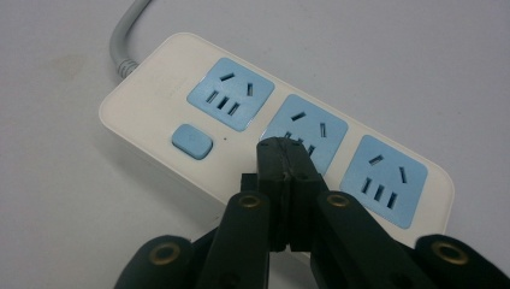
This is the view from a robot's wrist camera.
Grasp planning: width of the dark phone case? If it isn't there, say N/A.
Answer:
N/A
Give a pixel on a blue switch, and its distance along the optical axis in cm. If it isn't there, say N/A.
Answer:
(193, 142), 12.0 centimeters
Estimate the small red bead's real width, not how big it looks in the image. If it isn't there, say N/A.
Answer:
N/A
